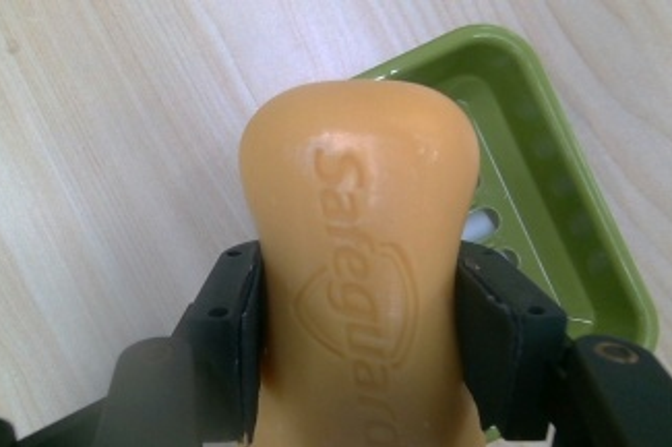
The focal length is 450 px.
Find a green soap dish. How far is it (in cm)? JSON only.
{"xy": [563, 197], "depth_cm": 15.5}
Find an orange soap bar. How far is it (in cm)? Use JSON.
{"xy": [358, 290], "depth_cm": 7.9}
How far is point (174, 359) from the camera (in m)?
0.067
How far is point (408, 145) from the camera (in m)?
0.076
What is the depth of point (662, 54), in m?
0.180
